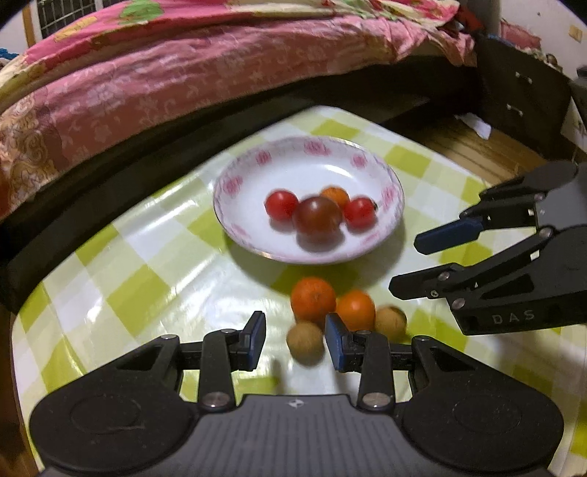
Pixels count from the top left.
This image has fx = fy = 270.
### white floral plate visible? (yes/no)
Yes

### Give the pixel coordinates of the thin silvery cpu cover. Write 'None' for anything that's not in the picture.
None

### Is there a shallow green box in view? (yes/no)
No

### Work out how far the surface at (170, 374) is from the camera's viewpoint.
The z-distance from the camera to the surface at (170, 374) is 7.1 centimetres.

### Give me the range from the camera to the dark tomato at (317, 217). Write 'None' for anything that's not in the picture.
Relative to the camera, the dark tomato at (317, 217) sits at a depth of 21.6 centimetres.

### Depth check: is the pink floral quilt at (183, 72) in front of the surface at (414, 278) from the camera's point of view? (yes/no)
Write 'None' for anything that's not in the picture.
No

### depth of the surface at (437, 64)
The surface at (437, 64) lies at roughly 64.8 centimetres from the camera.

